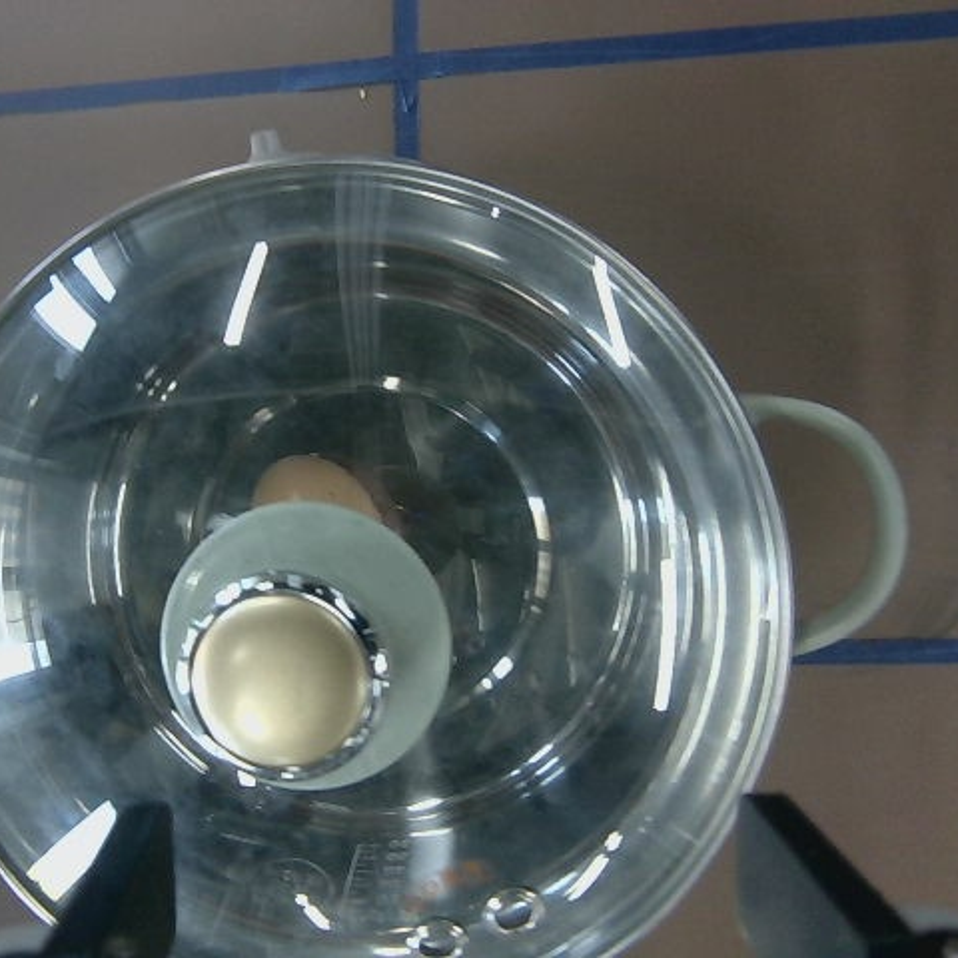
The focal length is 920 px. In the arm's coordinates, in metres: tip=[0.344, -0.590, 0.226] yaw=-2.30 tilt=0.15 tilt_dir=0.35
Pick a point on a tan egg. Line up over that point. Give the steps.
Tan egg: pixel (296, 478)
Going straight down, the gripper lands at: (477, 629)
Offset right in the picture: about -0.058 m
Offset up in the picture: about 0.056 m
Picture right, in the arm's axes = (cos(yaw), sin(yaw)) = (cos(-2.30), sin(-2.30)) = (-0.666, -0.746)
Picture up, in the arm's axes = (-sin(yaw), cos(yaw)) = (0.746, -0.666)
Move = offset right * picture right + offset up * picture up = -0.058 * (-0.666, -0.746) + 0.056 * (0.746, -0.666) = (0.080, 0.006) m
Target = tip + move = (0.344, -0.590) + (0.080, 0.006) = (0.424, -0.584) m
Distance to move = sqrt(0.080^2 + 0.006^2) = 0.080 m
Already lined up (within 0.02 m)? 0.080 >= 0.02, so no
